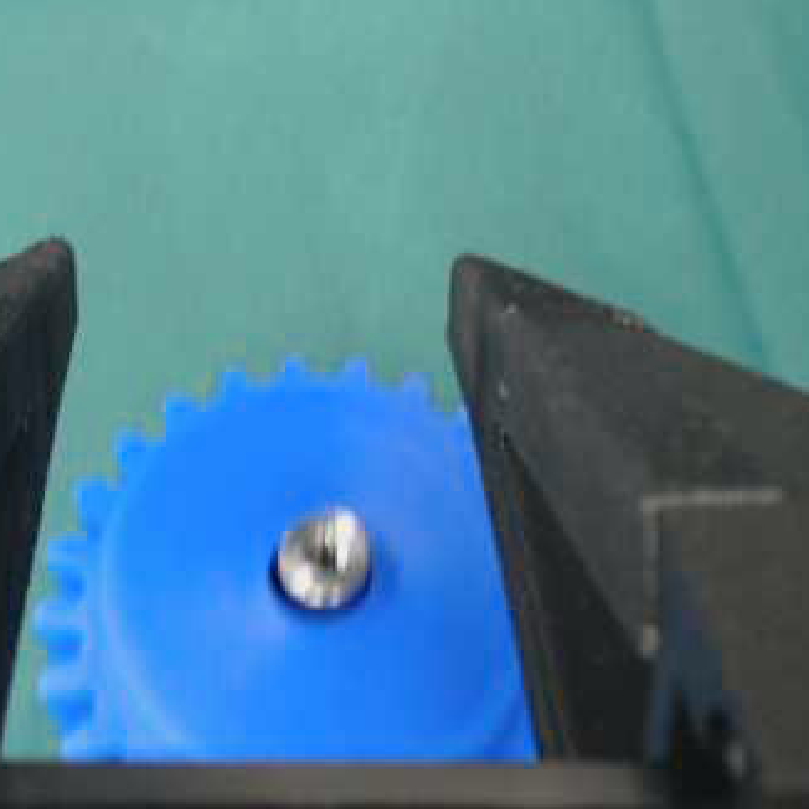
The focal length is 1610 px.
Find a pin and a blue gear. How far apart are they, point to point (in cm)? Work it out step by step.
Pin: pixel (323, 557), depth ≈ 21.2 cm
Blue gear: pixel (239, 614), depth ≈ 20.9 cm
Difference in the image plane ≈ 1.3 cm
Depth difference = 21.2 - 20.9 = 0.3 cm
Total distance = sqrt(difference in the image plane^2 + depth difference^2) = sqrt(1.3^2 + 0.3^2) = 1.3 cm
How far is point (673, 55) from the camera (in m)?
0.312
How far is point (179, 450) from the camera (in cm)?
22.2
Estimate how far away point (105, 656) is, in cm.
21.3
